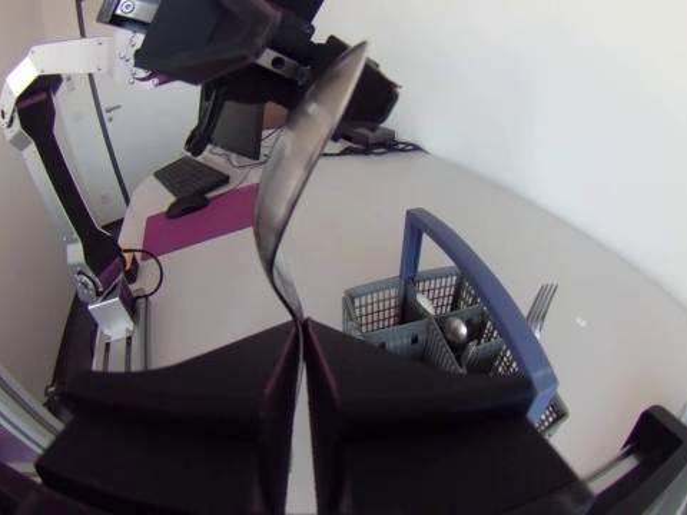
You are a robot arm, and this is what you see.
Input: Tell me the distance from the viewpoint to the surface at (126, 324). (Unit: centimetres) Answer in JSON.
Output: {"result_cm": 40.6}
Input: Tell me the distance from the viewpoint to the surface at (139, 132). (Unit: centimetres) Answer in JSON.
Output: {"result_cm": 212.7}
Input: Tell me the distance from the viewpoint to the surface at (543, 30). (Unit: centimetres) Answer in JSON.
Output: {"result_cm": 49.0}
